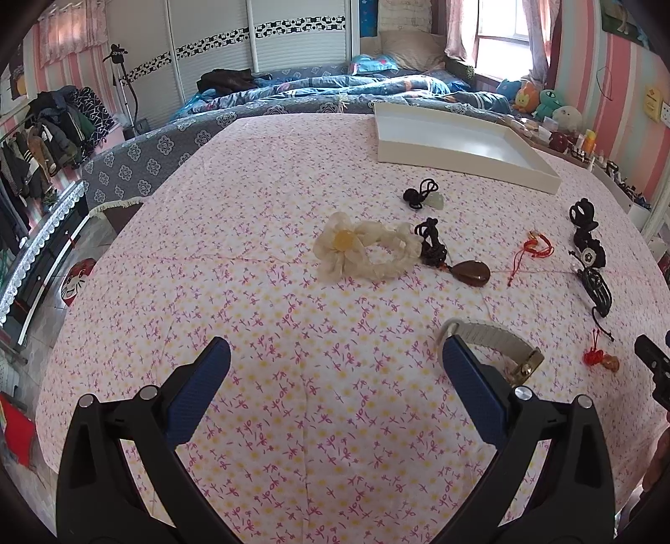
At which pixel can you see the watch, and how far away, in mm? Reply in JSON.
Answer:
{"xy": [493, 344], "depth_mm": 160}

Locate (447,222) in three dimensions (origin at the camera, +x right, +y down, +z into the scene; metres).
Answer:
(0.121, -0.048, 0.257)

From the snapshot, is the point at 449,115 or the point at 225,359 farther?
the point at 449,115

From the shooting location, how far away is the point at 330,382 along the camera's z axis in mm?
156

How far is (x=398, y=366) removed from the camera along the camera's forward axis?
162 millimetres

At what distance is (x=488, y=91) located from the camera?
4.338ft

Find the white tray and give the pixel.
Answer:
(460, 149)

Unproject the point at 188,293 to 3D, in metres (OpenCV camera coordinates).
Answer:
(-0.130, 0.024, 0.202)

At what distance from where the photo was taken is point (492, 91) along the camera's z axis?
1276 millimetres

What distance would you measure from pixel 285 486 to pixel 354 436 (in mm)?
54

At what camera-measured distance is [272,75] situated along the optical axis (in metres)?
1.91

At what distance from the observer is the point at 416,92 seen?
1.15 meters

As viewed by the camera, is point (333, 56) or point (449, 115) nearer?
point (449, 115)

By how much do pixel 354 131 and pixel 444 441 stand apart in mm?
470

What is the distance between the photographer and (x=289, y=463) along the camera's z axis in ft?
0.40

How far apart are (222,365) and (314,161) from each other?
313mm

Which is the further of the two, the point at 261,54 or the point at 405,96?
the point at 261,54

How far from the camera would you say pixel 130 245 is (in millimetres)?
249

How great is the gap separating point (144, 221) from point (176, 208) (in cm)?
5.2
